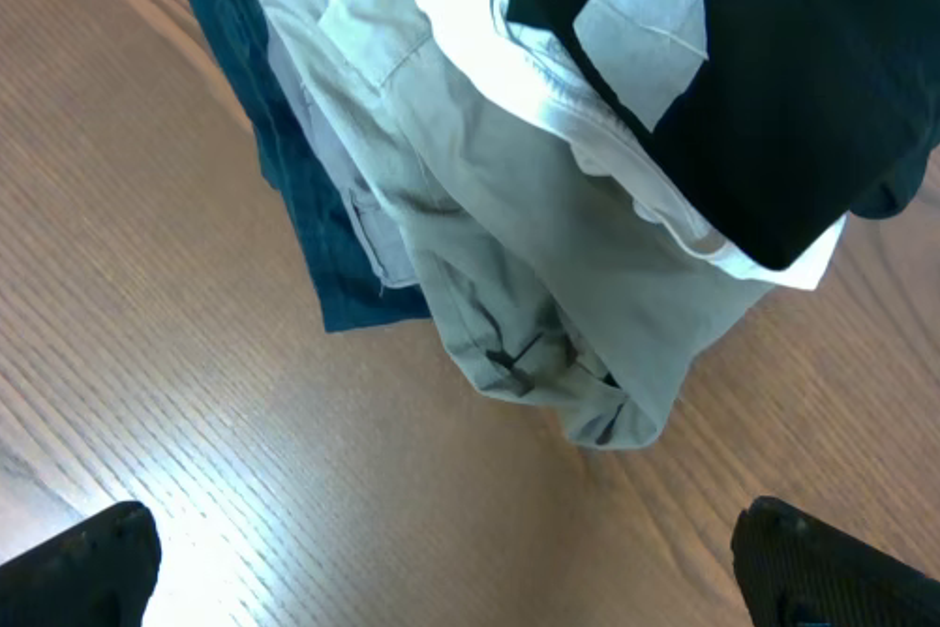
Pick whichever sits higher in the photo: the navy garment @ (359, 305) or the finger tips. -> The navy garment @ (359, 305) is higher in the photo.
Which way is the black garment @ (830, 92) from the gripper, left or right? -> Should be right.
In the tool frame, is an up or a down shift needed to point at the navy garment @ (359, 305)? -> Shift down.
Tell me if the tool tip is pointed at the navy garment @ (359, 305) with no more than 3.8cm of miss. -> no
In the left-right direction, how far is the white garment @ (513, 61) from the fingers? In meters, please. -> 0.025m right, more or less.
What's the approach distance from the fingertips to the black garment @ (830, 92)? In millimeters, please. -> Estimated 160mm.
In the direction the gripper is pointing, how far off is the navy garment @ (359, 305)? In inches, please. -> 8.1in or so.
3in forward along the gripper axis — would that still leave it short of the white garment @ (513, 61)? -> yes
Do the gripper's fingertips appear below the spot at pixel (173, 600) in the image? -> No.
